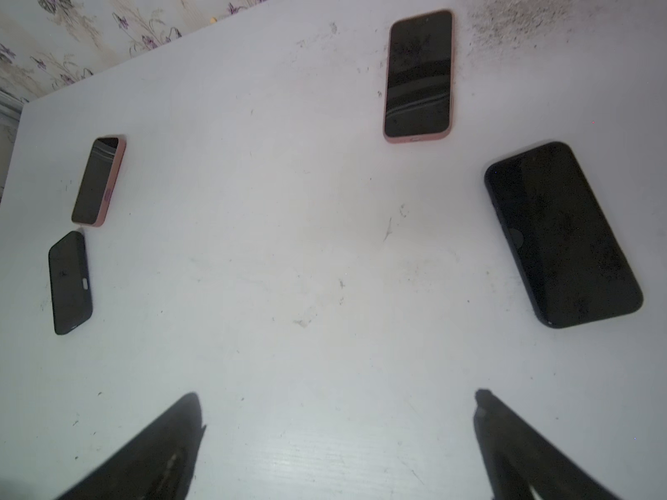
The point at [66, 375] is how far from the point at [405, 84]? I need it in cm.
I get 61.7 centimeters.
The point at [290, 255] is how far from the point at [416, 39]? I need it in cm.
I get 28.3 centimeters.
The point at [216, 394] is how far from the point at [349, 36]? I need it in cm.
I get 46.3 centimeters.
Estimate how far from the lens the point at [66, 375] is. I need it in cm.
42.8 centimeters, roughly.
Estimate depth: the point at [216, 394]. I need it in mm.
Depth: 337 millimeters.
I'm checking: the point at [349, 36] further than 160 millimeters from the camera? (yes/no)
yes
